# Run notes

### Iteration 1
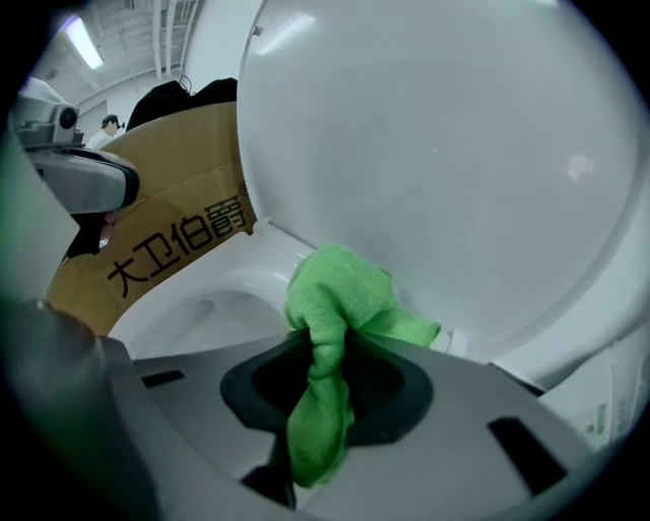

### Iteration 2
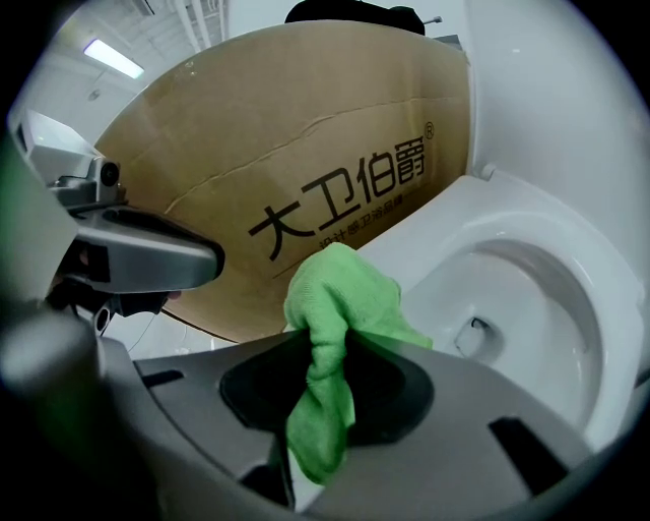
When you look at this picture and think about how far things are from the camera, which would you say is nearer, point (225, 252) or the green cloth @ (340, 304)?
the green cloth @ (340, 304)
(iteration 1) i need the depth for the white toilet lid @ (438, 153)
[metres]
0.058 metres
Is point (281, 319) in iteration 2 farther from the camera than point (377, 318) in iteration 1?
yes
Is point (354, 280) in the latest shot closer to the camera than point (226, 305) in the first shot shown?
yes
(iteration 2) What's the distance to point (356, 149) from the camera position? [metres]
0.190 metres
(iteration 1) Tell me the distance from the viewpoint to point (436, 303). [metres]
0.095 metres
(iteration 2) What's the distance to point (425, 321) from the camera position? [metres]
0.220 metres
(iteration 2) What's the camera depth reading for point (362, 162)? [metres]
0.206 metres
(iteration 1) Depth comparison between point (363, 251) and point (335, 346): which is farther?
point (363, 251)
